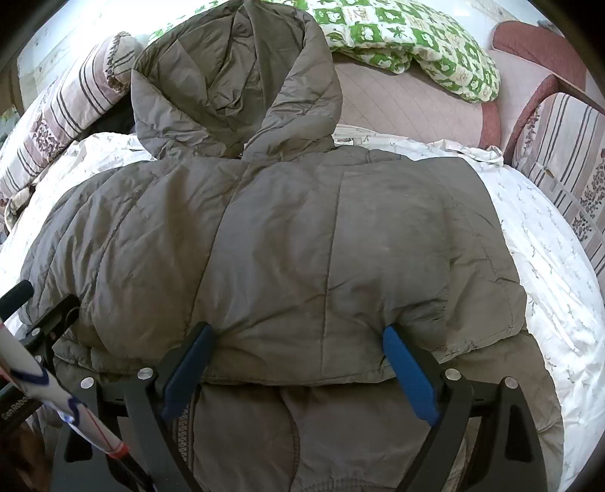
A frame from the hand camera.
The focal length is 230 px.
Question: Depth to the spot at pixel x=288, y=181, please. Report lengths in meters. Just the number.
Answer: 0.150

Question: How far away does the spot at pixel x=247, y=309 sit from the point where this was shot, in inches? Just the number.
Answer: 4.6

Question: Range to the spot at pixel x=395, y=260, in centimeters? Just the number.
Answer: 11.2

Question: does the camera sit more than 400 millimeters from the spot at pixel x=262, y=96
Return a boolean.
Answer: False

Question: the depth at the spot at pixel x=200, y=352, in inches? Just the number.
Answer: 3.6

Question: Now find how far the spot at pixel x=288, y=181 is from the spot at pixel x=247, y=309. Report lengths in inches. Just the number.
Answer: 3.5

